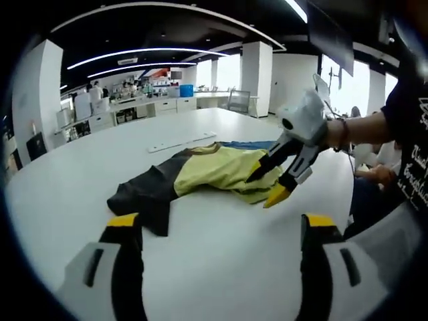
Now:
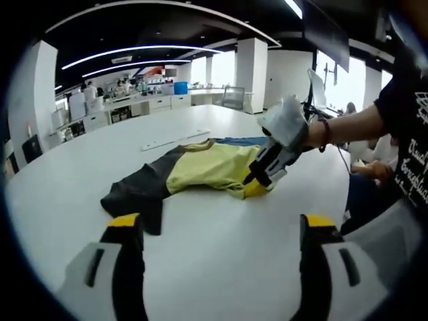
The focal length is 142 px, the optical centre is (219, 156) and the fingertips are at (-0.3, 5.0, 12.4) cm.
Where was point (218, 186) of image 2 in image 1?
[226, 189]
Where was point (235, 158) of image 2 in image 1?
[242, 162]
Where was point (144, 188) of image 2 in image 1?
[151, 190]
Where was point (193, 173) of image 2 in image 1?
[201, 176]
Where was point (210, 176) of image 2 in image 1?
[217, 179]
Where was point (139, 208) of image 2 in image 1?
[145, 209]
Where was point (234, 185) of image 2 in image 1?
[241, 188]
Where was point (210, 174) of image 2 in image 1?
[217, 177]
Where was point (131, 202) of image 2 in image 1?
[138, 203]
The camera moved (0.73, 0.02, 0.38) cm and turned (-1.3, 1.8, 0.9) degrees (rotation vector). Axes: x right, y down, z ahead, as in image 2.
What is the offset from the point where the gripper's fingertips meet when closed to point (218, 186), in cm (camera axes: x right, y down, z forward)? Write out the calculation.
In image 1: (226, 189)
Lens distortion: small
With the camera's turn undone = (226, 189) rotated by (1.3, -1.8, -0.9) degrees = (222, 186)
Disparity in x = 222 - 218 = 4 px, too small to triangulate
Estimated depth ≈ 29.7 cm
Right of the camera = (x - centre x) * depth / focal length = (218 - 219) * 29.7 / 142 = -0.2 cm
Down from the camera = (y - centre y) * depth / focal length = (186 - 156) * 29.7 / 142 = 6.3 cm
From the fingertips = (right, down, depth) - fingertips = (-0.2, 6.3, 29.7) - (-0.3, 5.0, 12.4) = (0.1, 1.3, 17.3) cm
Between the fingers? no
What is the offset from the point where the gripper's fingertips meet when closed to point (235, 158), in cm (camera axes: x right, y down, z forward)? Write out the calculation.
In image 1: (242, 162)
Lens distortion: small
With the camera's turn undone = (242, 162) rotated by (1.3, -1.8, -0.9) degrees = (237, 158)
Disparity in x = 237 - 235 = 2 px, too small to triangulate
Estimated depth ≈ 32.3 cm
Right of the camera = (x - centre x) * depth / focal length = (235 - 219) * 32.3 / 142 = 3.6 cm
Down from the camera = (y - centre y) * depth / focal length = (158 - 156) * 32.3 / 142 = 0.5 cm
From the fingertips = (right, down, depth) - fingertips = (3.6, 0.5, 32.3) - (-0.3, 5.0, 12.4) = (3.9, -4.5, 19.9) cm
Between the fingers? no
